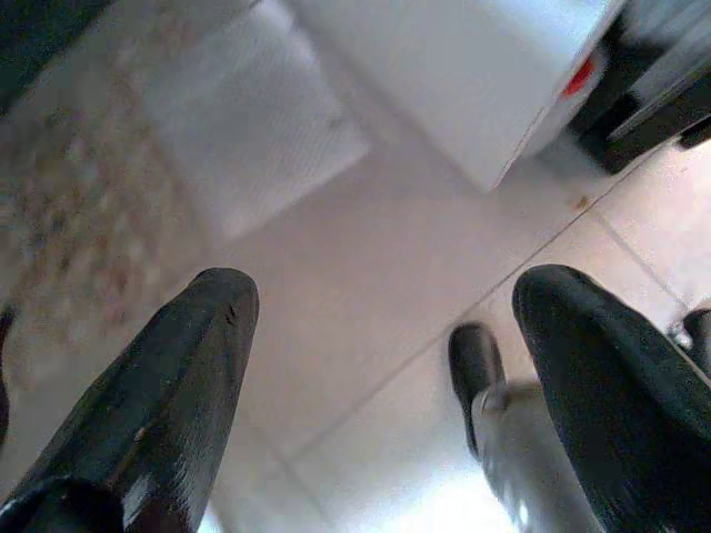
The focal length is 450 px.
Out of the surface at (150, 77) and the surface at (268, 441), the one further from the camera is the surface at (150, 77).
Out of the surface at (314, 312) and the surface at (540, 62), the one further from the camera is the surface at (314, 312).
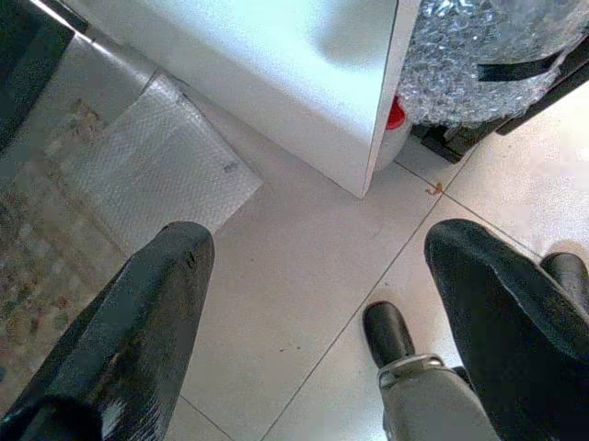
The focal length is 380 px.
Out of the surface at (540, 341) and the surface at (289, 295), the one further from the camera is the surface at (289, 295).
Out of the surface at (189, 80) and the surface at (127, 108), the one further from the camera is the surface at (127, 108).
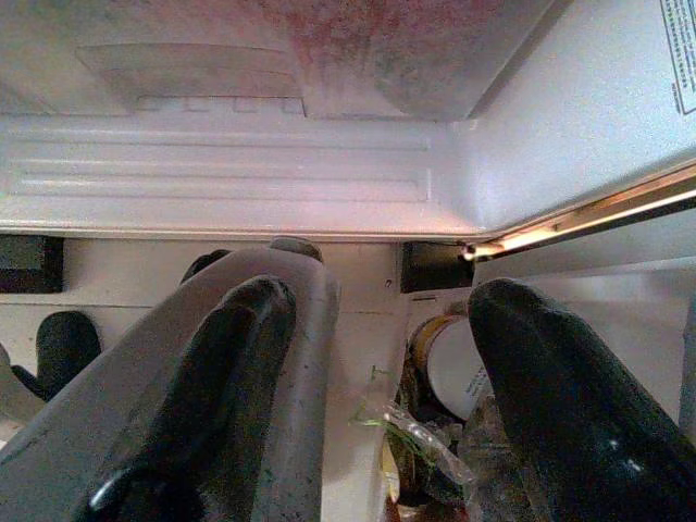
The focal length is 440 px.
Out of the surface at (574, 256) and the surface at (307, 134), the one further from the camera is the surface at (307, 134).
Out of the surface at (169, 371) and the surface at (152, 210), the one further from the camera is the surface at (152, 210).
